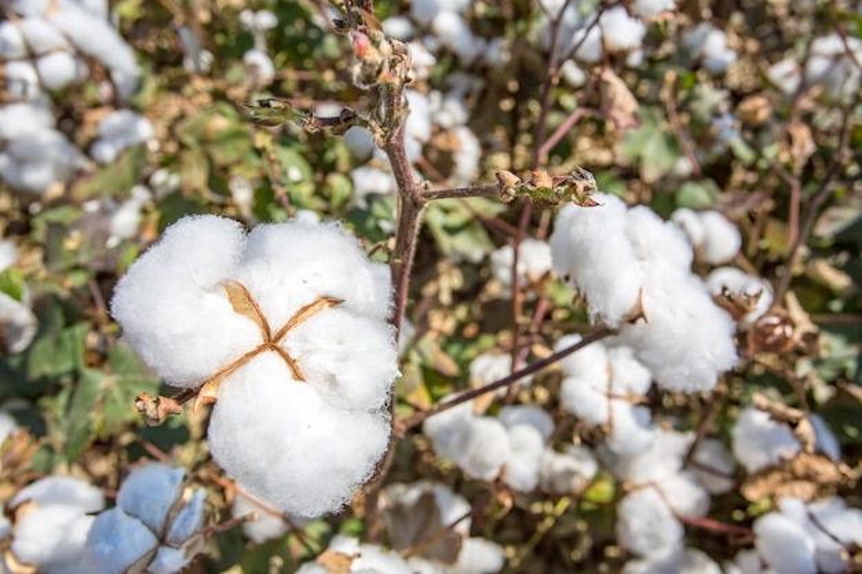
Query: is the cotton boll cluster at pixel (260, 384) thinner than 3 centimeters across
Answer yes or no.
Result: no
Query: What depth would a depth sensor at the camera report for the brown stem at pixel (503, 381)? No need to be exact.
Result: 35 centimeters
Query: Quick one: depth of the cotton boll cluster at pixel (260, 384)? No need to be exact.
Result: 27 centimeters
